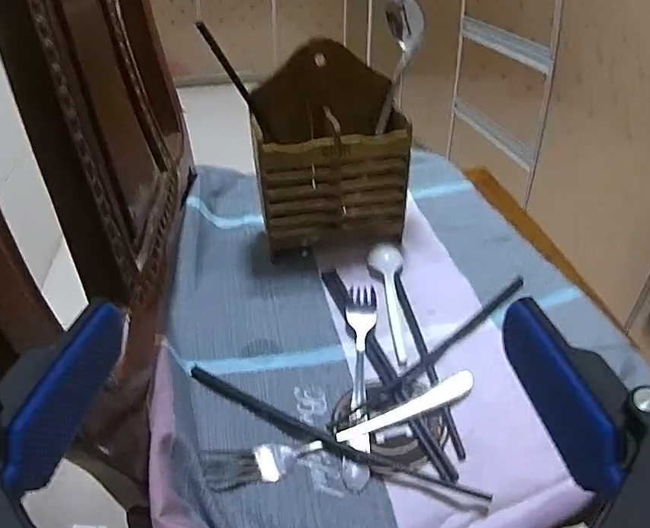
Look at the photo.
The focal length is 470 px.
Who's farther from the camera here, the spot at x=541, y=32 or the spot at x=175, y=43?
Answer:
the spot at x=175, y=43
Has the spot at x=123, y=366 got more than 60 cm of space between it and the camera? Return a boolean.
Answer:
false
Let me check the distance from the spot at x=326, y=350 to the spot at x=175, y=43. [cm]
Answer:
218.3 cm
Is it the case that the spot at x=326, y=350 is closer to the camera than the spot at x=648, y=178? Return a boolean.
Answer:
true
Estimate how far from the lens the spot at x=256, y=317 is. [cm]
Answer:
40.5 cm
From where this photo was taken, how far away is the spot at x=79, y=511 in cm?
Answer:
63.0 cm
